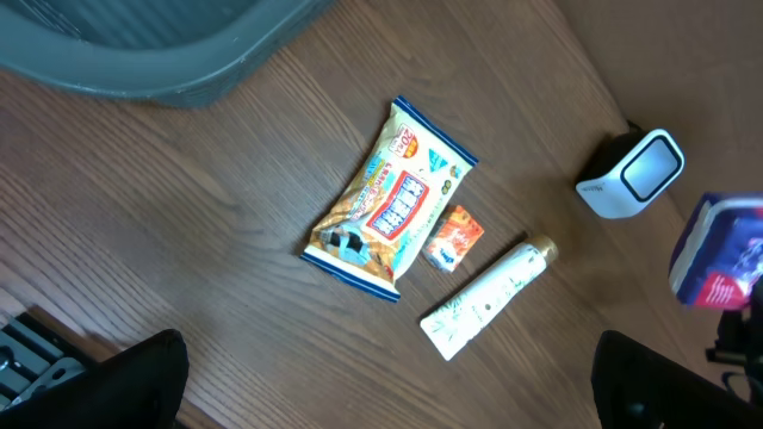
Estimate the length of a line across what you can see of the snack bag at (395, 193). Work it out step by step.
Physical size ~ 21.6 cm
Opposite edges: (345, 281), (434, 126)
Size in the image = sqrt((434 - 345)**2 + (281 - 126)**2) = 179 px
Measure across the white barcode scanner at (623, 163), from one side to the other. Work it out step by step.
Physical size ~ 10.7 cm
Opposite edges: (606, 144), (653, 197)
Size in the image = sqrt((653 - 606)**2 + (197 - 144)**2) = 71 px
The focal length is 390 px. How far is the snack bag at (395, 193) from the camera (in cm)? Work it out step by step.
Depth = focal length * physical size / size in the image = 390 * 21.6 / 179 = 47.1 cm
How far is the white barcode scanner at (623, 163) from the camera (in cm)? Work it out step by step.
Depth = focal length * physical size / size in the image = 390 * 10.7 / 71 = 58.8 cm
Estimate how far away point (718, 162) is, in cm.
58.9
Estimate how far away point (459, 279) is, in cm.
53.3
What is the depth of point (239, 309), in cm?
42.8
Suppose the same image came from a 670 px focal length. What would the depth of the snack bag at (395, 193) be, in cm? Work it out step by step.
Depth = focal length * physical size / size in the image = 670 * 21.6 / 179 = 80.8 cm
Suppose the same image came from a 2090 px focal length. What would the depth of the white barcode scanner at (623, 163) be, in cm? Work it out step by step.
Depth = focal length * physical size / size in the image = 2090 * 10.7 / 71 = 315.0 cm
